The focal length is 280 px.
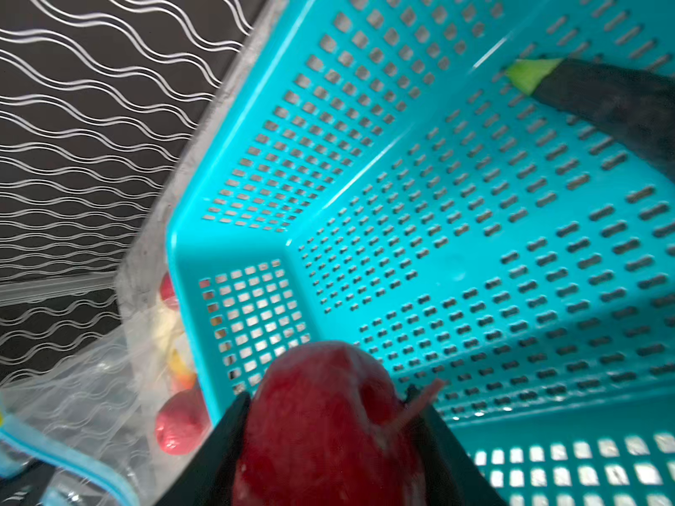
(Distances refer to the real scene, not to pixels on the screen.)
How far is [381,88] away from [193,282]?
198mm

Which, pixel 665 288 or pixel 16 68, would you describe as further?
pixel 16 68

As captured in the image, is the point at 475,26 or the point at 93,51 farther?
the point at 93,51

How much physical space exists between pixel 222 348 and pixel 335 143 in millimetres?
172

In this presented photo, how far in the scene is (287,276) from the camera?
0.281m

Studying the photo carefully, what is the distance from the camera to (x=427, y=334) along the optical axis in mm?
210

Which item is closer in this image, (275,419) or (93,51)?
(275,419)

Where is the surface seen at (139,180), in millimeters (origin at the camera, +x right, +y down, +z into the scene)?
(-355, -121, 491)

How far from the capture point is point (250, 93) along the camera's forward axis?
14.9cm

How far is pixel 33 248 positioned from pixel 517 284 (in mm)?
804

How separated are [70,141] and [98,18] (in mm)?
184

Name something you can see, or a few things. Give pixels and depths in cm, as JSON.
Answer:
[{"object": "dark eggplant", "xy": [657, 122], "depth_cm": 11.5}, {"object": "red fruit", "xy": [323, 416], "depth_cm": 6.8}]

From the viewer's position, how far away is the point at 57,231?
1.734ft

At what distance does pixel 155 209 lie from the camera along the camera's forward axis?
0.502m

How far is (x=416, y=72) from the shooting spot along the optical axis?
0.549ft

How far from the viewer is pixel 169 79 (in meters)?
0.352

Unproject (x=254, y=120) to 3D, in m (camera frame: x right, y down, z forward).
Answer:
(-0.048, -0.072, 0.160)

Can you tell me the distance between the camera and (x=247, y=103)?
152 mm
